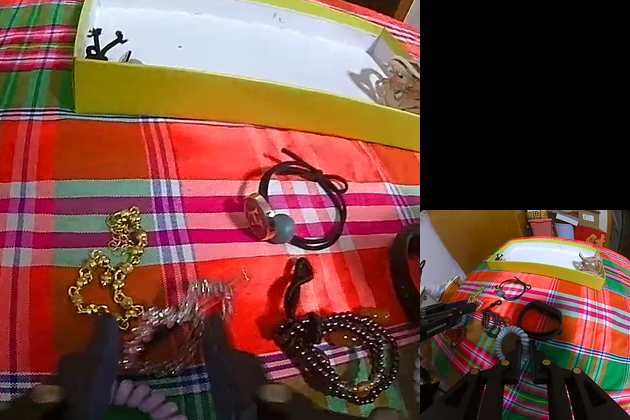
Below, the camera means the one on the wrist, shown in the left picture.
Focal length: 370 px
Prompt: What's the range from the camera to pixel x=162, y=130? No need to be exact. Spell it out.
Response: Nineteen centimetres

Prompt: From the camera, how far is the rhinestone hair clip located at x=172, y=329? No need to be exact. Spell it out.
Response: Thirteen centimetres

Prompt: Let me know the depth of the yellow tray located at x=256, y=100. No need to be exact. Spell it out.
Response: Nineteen centimetres

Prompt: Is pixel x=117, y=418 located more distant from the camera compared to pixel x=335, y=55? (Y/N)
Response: N

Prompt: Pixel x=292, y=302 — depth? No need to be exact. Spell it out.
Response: Fourteen centimetres

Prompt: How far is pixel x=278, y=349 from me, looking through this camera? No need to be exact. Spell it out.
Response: Fourteen centimetres

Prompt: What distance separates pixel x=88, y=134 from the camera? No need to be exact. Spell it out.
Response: Eighteen centimetres

